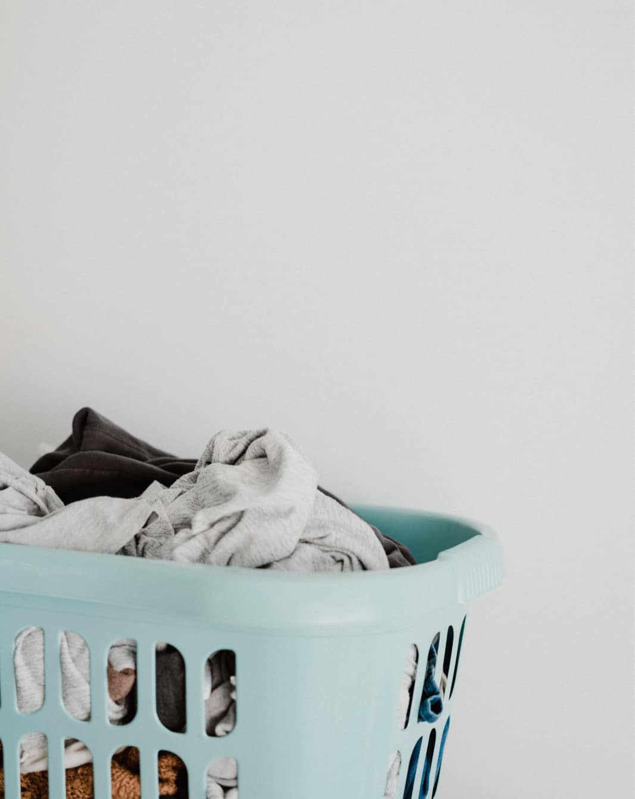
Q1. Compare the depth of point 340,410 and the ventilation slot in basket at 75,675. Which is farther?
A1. Point 340,410.

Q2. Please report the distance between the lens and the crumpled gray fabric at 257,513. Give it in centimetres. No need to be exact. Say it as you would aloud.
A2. Eighty-six centimetres.

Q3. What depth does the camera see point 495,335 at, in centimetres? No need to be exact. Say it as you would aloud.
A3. One hundred twenty centimetres.

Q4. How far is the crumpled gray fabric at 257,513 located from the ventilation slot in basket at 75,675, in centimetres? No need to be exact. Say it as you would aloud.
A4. Eighteen centimetres.

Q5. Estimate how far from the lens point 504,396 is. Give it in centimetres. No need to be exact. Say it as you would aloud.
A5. One hundred twenty centimetres.

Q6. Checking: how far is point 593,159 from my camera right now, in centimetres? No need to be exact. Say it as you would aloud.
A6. One hundred eighteen centimetres.

